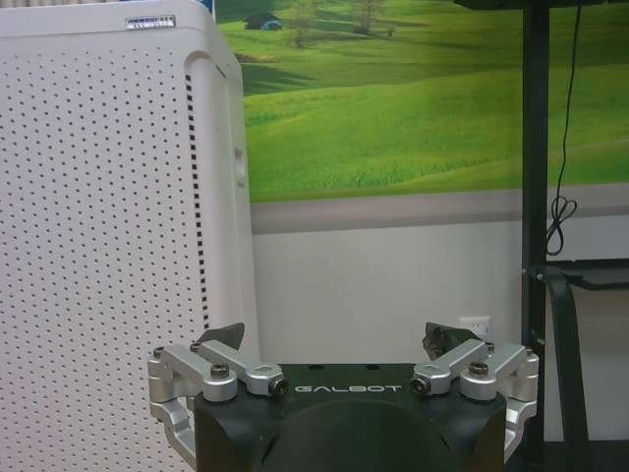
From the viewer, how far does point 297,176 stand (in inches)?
40.11

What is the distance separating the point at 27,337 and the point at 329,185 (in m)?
0.708

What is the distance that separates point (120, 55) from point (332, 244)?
0.649m

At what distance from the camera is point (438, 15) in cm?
96.7

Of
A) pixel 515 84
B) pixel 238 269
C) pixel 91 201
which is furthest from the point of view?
pixel 515 84

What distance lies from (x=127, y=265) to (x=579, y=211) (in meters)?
1.073

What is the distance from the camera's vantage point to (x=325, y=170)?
101.6 cm

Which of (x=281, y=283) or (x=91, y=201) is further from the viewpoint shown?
(x=281, y=283)

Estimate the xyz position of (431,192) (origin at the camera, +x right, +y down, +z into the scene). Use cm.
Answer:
(30.3, -12.9, 101.4)

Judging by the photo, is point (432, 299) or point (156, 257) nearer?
point (156, 257)

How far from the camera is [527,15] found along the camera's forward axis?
0.854 meters

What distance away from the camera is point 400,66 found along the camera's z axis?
3.225ft

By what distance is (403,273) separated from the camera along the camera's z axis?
3.410 ft

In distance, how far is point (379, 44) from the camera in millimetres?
979

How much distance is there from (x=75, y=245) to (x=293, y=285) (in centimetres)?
57.8

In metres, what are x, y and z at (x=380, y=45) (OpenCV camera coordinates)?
(0.165, -0.498, 0.979)

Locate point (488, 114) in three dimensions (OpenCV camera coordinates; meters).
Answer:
(0.444, -0.326, 0.989)

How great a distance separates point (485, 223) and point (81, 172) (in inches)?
35.93

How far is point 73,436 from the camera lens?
0.596m

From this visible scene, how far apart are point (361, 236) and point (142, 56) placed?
0.661 meters

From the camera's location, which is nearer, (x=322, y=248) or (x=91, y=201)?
(x=91, y=201)

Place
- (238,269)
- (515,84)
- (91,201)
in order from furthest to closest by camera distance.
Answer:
(515,84)
(238,269)
(91,201)

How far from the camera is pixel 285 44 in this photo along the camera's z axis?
3.233 feet
